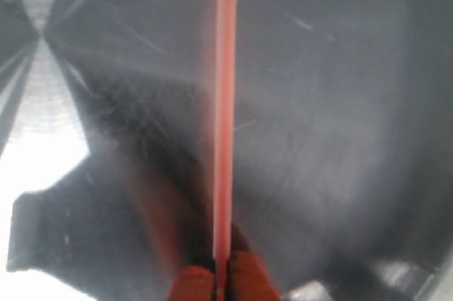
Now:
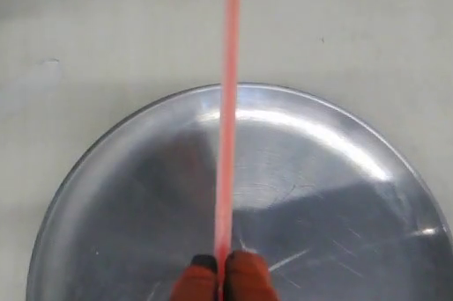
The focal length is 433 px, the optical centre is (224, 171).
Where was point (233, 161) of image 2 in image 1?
out of view
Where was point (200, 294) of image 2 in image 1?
on the gripper
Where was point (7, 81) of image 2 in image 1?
out of view
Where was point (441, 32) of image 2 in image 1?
out of view
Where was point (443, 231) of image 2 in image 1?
out of view
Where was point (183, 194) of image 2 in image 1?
out of view
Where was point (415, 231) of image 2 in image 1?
out of view
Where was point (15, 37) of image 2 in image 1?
out of view
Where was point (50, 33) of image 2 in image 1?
out of view
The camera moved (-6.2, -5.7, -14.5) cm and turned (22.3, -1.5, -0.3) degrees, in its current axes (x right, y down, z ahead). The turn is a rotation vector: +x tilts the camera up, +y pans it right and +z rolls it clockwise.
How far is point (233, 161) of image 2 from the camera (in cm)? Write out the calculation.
Match in image 1: out of view, so can't triangulate
Depth by eye ≈ 27.9 cm
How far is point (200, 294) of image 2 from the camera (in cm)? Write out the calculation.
Match in image 1: it moves with the camera, so can't triangulate
Depth by eye ≈ 9.1 cm
